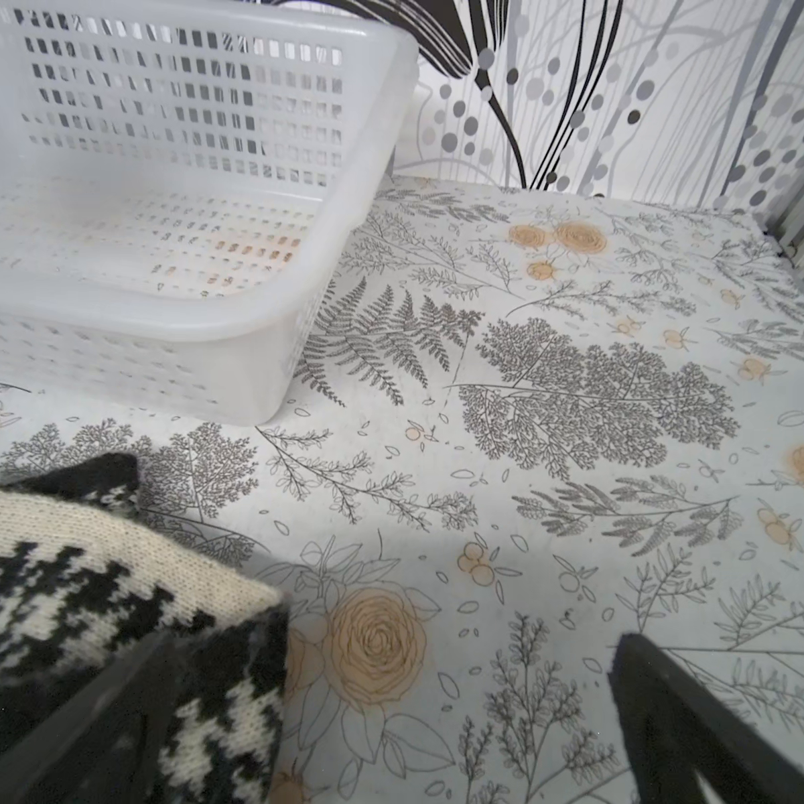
forward gap from the jaw tips along the approach axis to the basket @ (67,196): 0.300 m
the basket L/R of the gripper: Left
